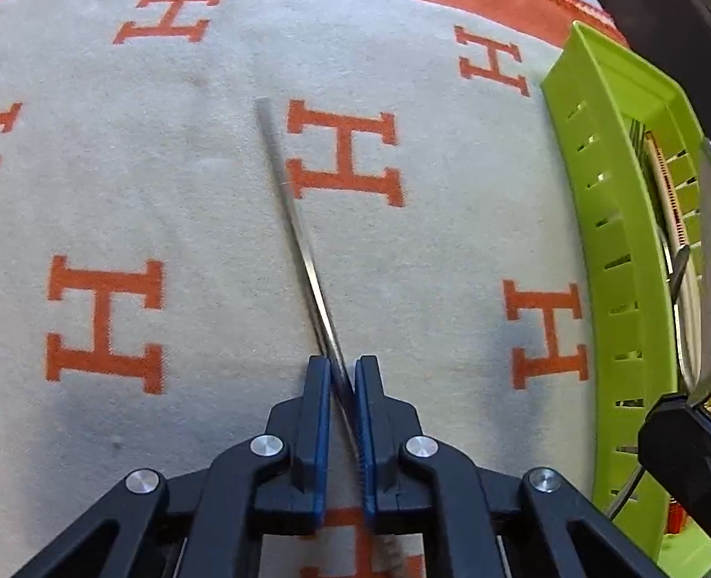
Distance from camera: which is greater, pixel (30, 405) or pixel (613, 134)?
pixel (613, 134)

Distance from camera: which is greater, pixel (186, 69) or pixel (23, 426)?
pixel (186, 69)

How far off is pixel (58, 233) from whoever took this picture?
~0.115 m

